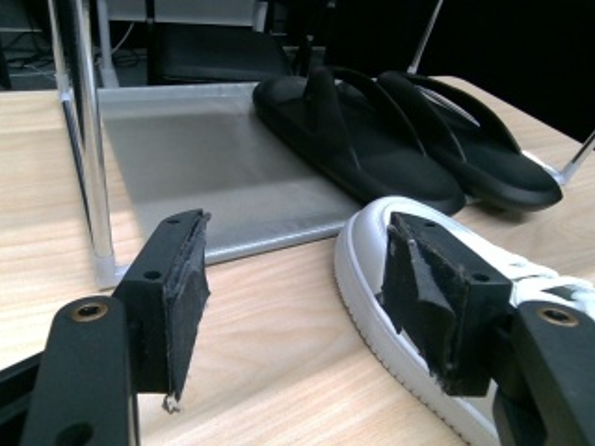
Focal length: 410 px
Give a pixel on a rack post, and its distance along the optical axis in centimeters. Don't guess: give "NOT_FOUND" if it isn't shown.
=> (86, 140), 17.3 cm
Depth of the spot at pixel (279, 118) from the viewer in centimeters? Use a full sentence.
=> By my estimate, the spot at pixel (279, 118) is 40.0 cm from the camera.
